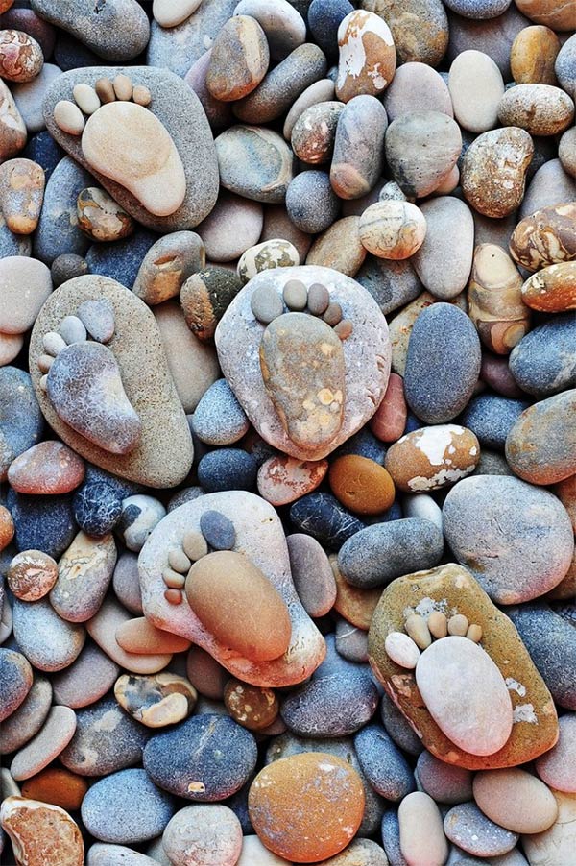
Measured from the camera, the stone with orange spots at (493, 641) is 66.7 cm away.
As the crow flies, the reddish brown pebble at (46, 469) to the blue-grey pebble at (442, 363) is 22.2 cm.
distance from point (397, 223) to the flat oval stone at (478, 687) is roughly 24.7 cm
